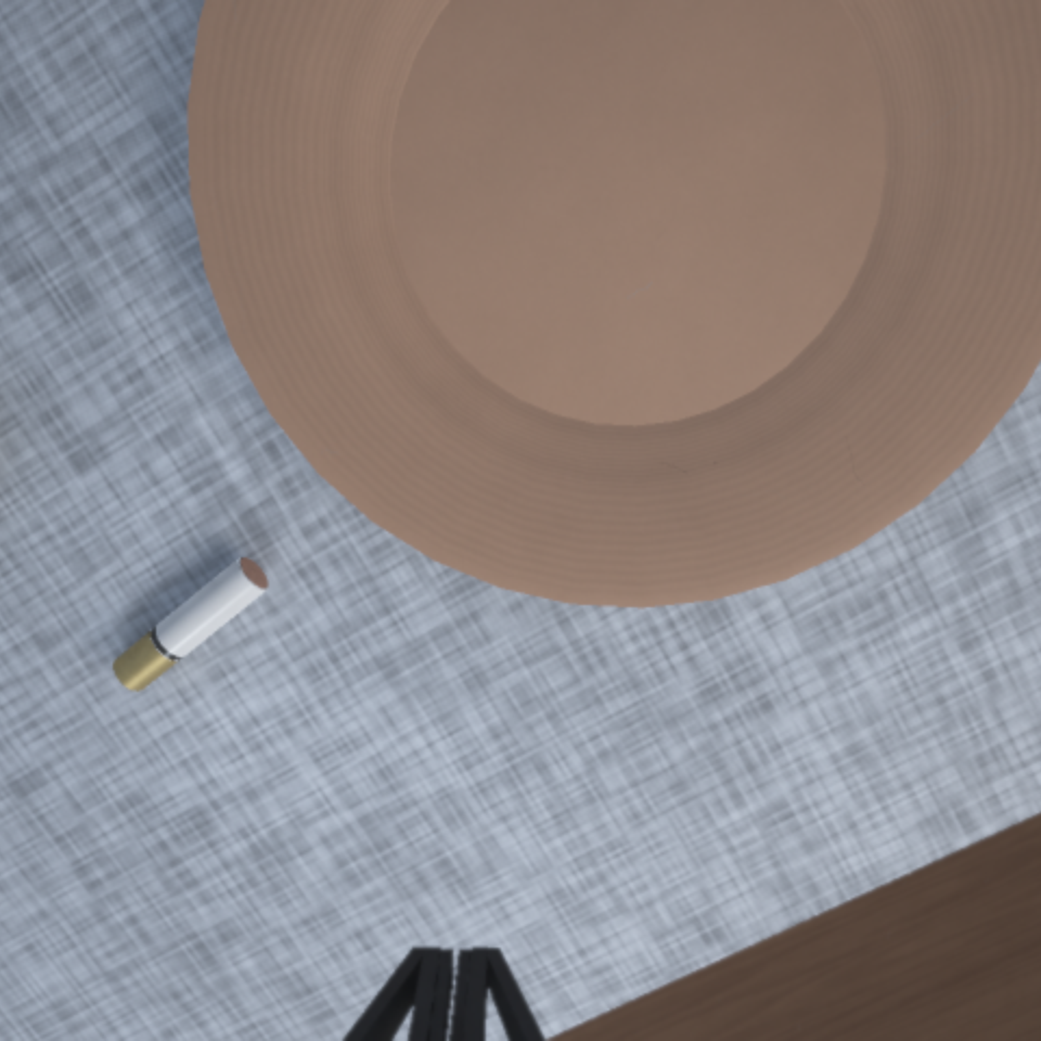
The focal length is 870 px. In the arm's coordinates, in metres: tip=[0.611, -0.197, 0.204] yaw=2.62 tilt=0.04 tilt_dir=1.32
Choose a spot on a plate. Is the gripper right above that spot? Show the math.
Plate: pixel (645, 263)
Spot straight below the gripper: (483, 660)
Error right in the image ≈ 0.039 m
Error up in the image ≈ 0.099 m
Image right, in the arm's axes = (cos(yaw), sin(yaw)) = (cos(2.62), sin(2.62)) = (-0.867, 0.498)
Image up, in the arm's axes = (-sin(yaw), cos(yaw)) = (-0.498, -0.867)
Move = error right * image right + error up * image up = 0.039 * (-0.867, 0.498) + 0.099 * (-0.498, -0.867) = (-0.083, -0.066) m
New position = tip + move = (0.611, -0.197) + (-0.083, -0.066) = (0.528, -0.263) m
Length of the move = sqrt((-0.083)^2 + (-0.066)^2) = 0.106 m
Lined up (within 0.02 m)? 0.106 >= 0.02, so no
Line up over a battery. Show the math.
Battery: pixel (189, 623)
Spot straight below the gripper: (483, 660)
Error right in the image ≈ -0.072 m
Error up in the image ≈ 0.015 m
Image right, in the arm's axes = (cos(yaw), sin(yaw)) = (cos(2.62), sin(2.62)) = (-0.867, 0.498)
Image up, in the arm's axes = (-sin(yaw), cos(yaw)) = (-0.498, -0.867)
Move = error right * image right + error up * image up = -0.072 * (-0.867, 0.498) + 0.015 * (-0.498, -0.867) = (0.055, -0.049) m
New position = tip + move = (0.611, -0.197) + (0.055, -0.049) = (0.666, -0.246) m
Length of the move = sqrt(0.055^2 + (-0.049)^2) = 0.074 m
Lined up before moving (within 0.02 m)? 0.074 >= 0.02, so no
